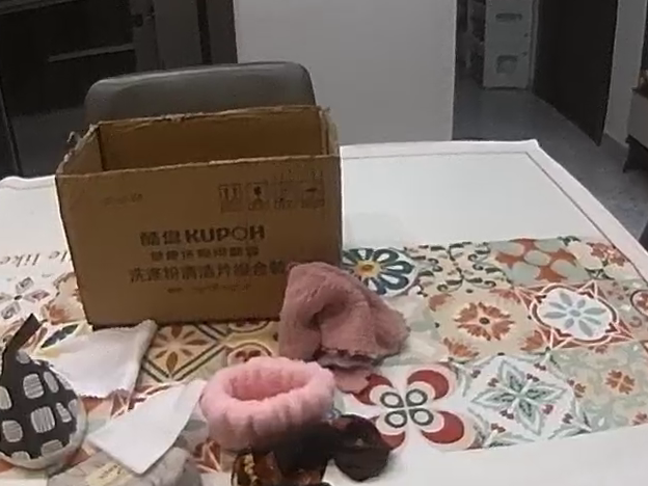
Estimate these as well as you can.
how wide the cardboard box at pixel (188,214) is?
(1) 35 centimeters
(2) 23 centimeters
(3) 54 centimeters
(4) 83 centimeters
2

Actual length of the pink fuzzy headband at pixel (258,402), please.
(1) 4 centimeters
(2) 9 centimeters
2

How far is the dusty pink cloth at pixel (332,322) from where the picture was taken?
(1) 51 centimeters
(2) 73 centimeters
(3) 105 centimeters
1

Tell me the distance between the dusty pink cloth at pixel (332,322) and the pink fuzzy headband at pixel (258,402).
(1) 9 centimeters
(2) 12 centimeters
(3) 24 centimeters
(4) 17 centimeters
2

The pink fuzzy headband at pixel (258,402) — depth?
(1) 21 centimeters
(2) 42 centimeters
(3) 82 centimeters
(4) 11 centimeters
2

